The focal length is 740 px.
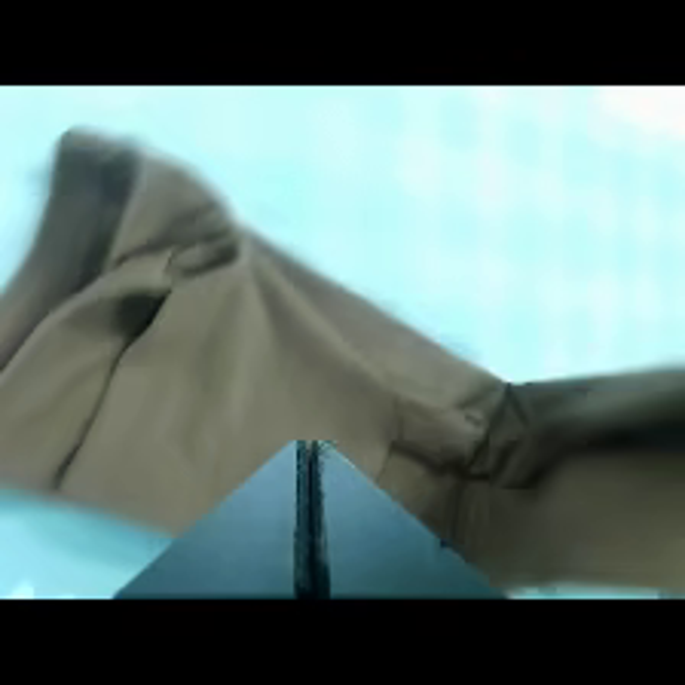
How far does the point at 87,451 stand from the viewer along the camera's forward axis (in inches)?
14.28

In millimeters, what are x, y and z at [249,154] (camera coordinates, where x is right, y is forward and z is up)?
(-41, 435, 119)

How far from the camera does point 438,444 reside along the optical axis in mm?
518

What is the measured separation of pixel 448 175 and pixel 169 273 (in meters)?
0.248

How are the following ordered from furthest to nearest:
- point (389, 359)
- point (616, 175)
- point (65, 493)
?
point (616, 175) > point (389, 359) > point (65, 493)

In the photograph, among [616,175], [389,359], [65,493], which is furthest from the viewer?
[616,175]

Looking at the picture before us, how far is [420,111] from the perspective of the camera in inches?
20.78

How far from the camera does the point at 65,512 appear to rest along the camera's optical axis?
35.9 cm

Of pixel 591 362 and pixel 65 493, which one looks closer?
pixel 65 493

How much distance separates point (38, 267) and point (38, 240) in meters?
0.013

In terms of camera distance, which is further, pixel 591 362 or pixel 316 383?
pixel 591 362

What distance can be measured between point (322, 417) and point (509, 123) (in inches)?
11.88

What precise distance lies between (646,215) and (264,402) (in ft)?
1.604

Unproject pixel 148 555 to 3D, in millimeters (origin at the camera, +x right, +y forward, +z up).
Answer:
(-90, 385, -105)

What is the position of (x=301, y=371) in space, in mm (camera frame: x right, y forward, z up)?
(-11, 451, -10)

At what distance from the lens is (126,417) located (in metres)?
0.376

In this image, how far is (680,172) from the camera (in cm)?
77.1

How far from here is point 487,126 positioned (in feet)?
1.889

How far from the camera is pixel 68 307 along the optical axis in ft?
1.172

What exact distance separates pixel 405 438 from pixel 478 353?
102 mm

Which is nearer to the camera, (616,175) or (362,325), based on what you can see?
(362,325)

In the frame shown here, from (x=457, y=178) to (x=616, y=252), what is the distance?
0.226m

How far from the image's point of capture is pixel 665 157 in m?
0.752
